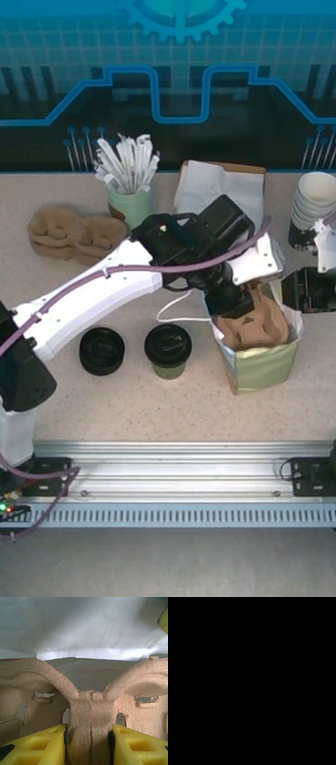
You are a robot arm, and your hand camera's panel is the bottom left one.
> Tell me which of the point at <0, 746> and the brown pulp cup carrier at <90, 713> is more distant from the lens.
The point at <0, 746>
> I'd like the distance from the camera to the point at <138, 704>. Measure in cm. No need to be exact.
Approximately 11 cm
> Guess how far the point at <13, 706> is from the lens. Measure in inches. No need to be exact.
Approximately 5 in
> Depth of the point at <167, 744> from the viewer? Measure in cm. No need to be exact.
Approximately 6 cm
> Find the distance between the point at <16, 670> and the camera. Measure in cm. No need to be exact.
Approximately 8 cm
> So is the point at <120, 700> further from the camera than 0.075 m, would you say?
Yes
